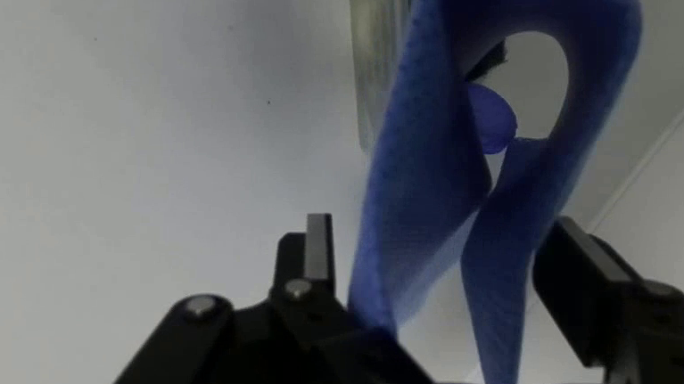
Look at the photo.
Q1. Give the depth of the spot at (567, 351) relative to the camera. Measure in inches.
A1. Its depth is about 19.7 in.

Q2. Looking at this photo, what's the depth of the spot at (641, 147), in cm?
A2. It's roughly 52.2 cm from the lens.

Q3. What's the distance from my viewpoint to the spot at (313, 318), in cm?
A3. 11.7 cm or so.

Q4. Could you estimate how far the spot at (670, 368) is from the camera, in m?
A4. 0.101 m from the camera.

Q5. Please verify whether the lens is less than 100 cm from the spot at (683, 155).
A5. yes

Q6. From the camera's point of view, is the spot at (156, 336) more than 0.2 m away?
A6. no

